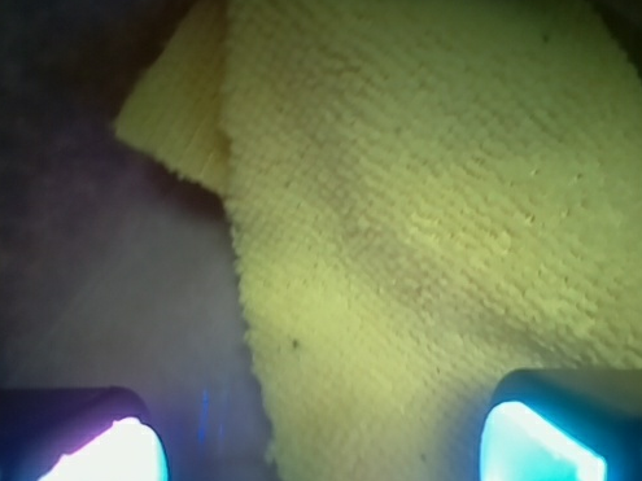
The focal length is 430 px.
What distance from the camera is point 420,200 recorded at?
0.294ft

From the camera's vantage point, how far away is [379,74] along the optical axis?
8.9 cm

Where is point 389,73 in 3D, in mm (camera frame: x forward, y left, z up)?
(89, -14, 34)

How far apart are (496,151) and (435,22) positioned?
2.9 centimetres

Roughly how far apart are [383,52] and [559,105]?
39 mm

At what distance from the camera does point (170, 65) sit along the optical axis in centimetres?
9.8

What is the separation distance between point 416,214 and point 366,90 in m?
0.028

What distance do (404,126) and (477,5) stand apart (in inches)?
1.21

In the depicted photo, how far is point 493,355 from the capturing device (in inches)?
3.63

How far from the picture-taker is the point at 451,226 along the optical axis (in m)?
0.090

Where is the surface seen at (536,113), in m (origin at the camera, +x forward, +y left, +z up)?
(0.090, -0.045, 0.026)

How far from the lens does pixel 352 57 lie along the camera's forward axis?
89 millimetres

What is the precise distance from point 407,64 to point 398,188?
0.025 metres

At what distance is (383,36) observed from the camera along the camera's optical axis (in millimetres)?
89

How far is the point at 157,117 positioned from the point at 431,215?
0.066 m

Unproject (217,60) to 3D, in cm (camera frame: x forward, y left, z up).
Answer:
(9.7, 2.3, 4.1)

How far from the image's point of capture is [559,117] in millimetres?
91

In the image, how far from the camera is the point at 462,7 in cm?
9.1
